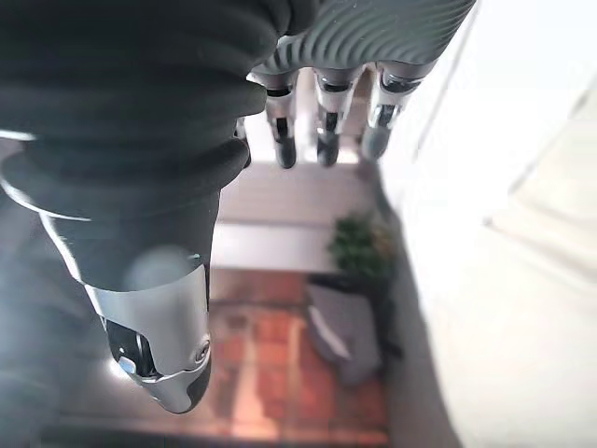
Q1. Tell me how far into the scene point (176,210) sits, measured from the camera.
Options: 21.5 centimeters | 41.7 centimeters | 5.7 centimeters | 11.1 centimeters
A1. 5.7 centimeters

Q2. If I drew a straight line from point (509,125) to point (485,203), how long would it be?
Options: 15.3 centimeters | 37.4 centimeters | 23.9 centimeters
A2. 15.3 centimeters

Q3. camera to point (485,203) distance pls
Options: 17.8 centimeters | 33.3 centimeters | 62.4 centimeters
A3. 62.4 centimeters

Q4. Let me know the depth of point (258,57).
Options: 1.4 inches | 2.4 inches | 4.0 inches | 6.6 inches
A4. 2.4 inches

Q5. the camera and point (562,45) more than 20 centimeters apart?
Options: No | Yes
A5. Yes

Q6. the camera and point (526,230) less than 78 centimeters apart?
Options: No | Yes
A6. Yes

